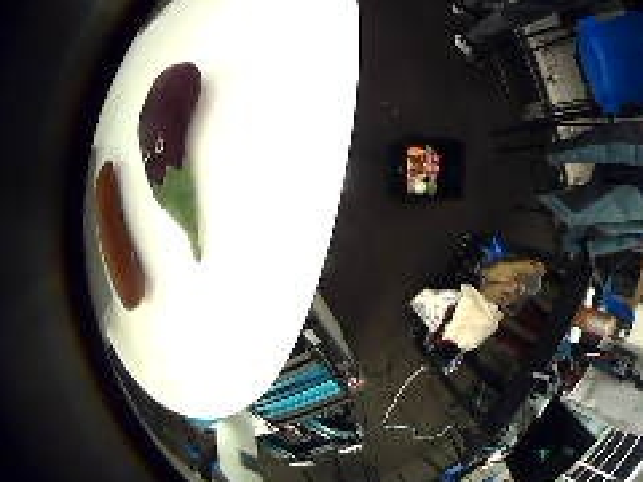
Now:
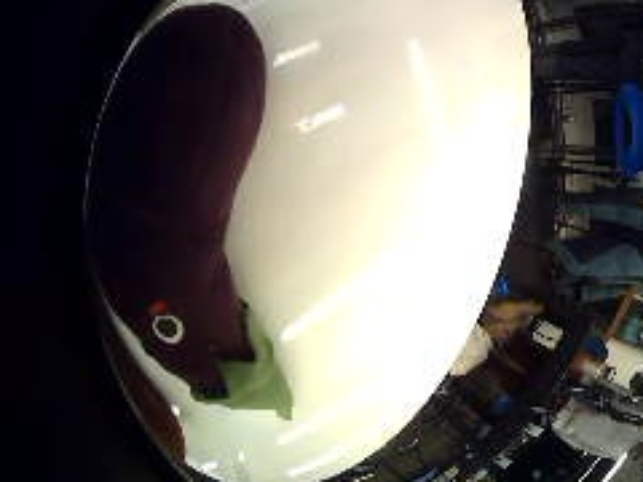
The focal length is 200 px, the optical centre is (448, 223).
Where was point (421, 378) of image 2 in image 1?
[292, 254]
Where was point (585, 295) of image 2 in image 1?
[592, 250]
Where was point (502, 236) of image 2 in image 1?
[340, 122]
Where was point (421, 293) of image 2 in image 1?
[270, 161]
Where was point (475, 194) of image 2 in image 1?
[302, 94]
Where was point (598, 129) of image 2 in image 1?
[586, 82]
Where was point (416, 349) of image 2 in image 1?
[276, 213]
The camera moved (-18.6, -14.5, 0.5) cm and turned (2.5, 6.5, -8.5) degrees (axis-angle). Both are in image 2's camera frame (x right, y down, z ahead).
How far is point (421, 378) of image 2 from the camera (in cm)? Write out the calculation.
Match in image 1: (292, 254)
Lens distortion: too large to triangulate
Estimated depth ~ 17.3 cm
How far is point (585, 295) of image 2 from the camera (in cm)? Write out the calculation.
Match in image 1: (592, 250)
Lens distortion: too large to triangulate
Estimated depth ~ 108.0 cm
